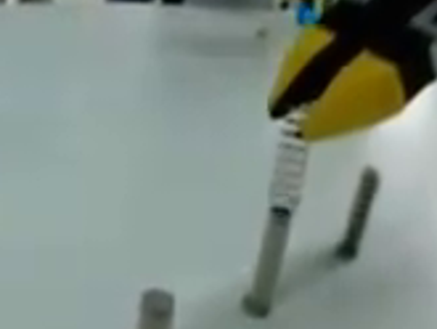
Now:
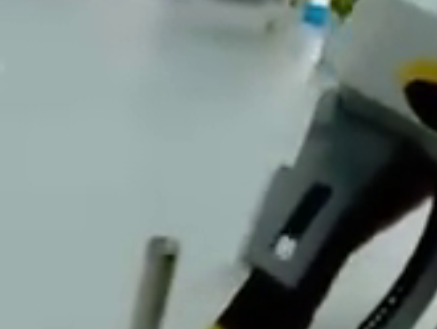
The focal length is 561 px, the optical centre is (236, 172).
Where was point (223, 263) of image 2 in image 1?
[225, 294]
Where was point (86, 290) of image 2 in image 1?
out of view
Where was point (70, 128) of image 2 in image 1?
[64, 160]
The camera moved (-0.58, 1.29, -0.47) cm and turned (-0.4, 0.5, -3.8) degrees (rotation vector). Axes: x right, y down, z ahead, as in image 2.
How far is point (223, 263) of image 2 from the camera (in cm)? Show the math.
In image 1: (225, 294)
Lens distortion: small
With the camera's turn undone = (225, 294) rotated by (0.4, -0.5, 3.8) degrees = (212, 289)
Shift in y = 289 - 263 = 26 px
Pixels from centre = 289 - 172 = 117 px
Depth = (focal length × move down - pixels from centre × move ahead) / shift = (561 × 1.29 - 117 × (-0.47)) / 26 = (723.69 - (-54.99)) / 26 = 778.68 / 26 = 29.9 cm
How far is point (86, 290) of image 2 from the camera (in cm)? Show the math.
In image 1: out of view, so can't triangulate
Depth by eye ≈ 24.9 cm
